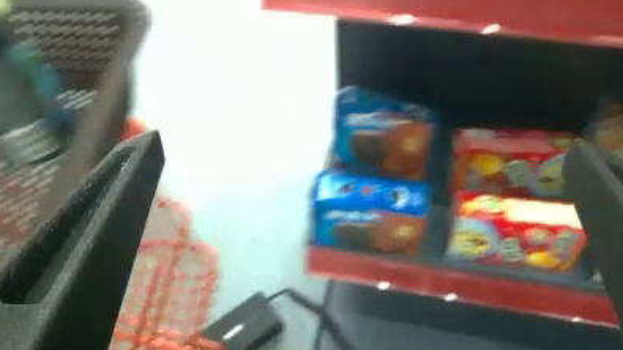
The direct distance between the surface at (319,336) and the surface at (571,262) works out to 48 centimeters.
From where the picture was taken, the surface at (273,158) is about 123 centimeters away.
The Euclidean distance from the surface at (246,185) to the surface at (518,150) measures 71 centimeters.
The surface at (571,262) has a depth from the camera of 60 centimeters.
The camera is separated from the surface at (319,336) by 93 centimeters.
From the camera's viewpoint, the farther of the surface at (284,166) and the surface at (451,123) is the surface at (284,166).
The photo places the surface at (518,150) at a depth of 60 centimeters.
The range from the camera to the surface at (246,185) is 119 centimeters.
